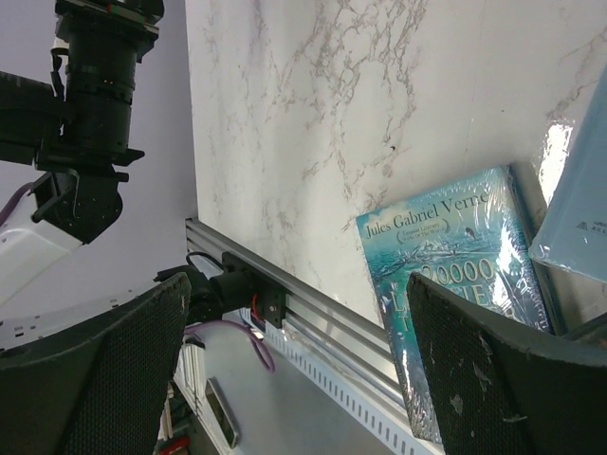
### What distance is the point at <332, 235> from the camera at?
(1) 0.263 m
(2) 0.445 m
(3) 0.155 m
2

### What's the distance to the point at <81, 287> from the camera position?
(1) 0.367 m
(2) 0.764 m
2

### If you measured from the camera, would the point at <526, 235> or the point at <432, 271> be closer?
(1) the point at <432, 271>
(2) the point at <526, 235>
2

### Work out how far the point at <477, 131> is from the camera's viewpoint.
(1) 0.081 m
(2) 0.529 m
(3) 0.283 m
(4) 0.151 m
3

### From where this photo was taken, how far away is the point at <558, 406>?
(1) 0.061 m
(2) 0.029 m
1

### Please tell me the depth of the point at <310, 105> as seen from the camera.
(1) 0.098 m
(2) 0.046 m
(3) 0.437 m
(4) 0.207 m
3

